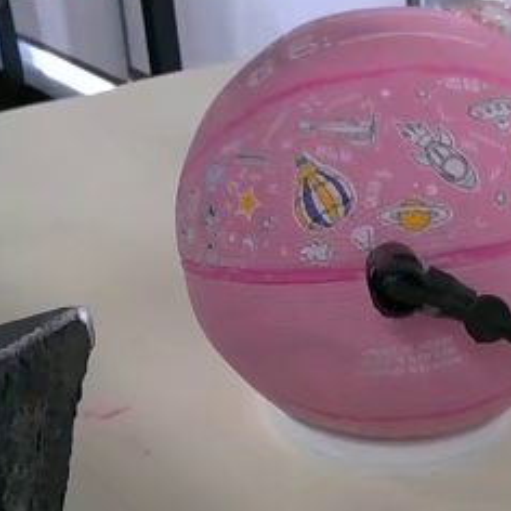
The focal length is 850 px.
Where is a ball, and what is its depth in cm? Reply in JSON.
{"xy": [405, 124], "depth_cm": 27.8}
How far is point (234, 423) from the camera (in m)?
0.374
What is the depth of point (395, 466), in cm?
34.5
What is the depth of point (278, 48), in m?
0.314
